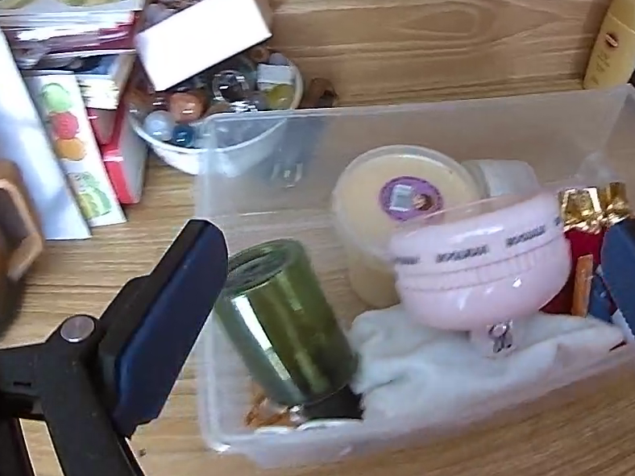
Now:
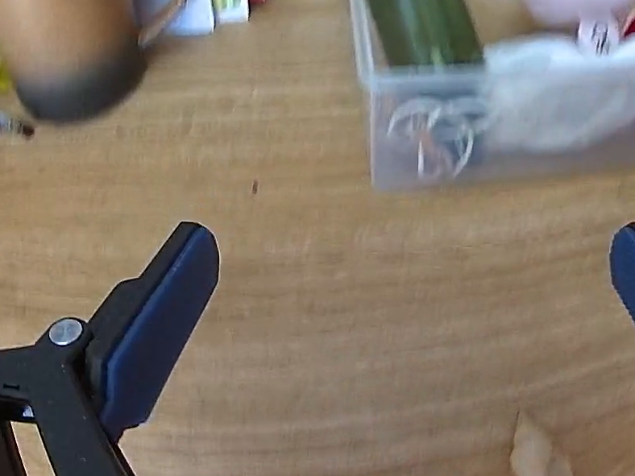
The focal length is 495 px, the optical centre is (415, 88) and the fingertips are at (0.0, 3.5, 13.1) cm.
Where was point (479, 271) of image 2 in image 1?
out of view
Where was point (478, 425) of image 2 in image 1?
out of view
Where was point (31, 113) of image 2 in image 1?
out of view
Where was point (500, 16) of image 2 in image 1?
[388, 273]
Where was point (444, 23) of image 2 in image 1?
[304, 334]
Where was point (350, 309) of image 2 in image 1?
out of view
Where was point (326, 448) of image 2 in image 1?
out of view
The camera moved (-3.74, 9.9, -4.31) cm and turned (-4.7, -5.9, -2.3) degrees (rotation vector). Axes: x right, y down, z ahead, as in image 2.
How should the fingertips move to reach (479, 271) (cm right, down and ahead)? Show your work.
Same point in image 1: out of view, so can't triangulate
Depth by eye: about 19.7 cm
Right of the camera: about 2.7 cm
Down from the camera: about 7.7 cm
From the fingertips = (right, down, depth) - fingertips = (2.7, 7.7, 19.7) - (0.0, 3.5, 13.1) = (2.7, 4.2, 6.6) cm
Is that point where the fingertips would close? no
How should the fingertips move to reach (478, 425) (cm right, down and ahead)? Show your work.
Same point in image 1: out of view, so can't triangulate
Depth by eye: about 14.6 cm
Right of the camera: about 2.3 cm
Down from the camera: about 12.0 cm
From the fingertips = (right, down, depth) - fingertips = (2.3, 12.0, 14.6) - (0.0, 3.5, 13.1) = (2.3, 8.5, 1.5) cm
Is that point where the fingertips would close? no
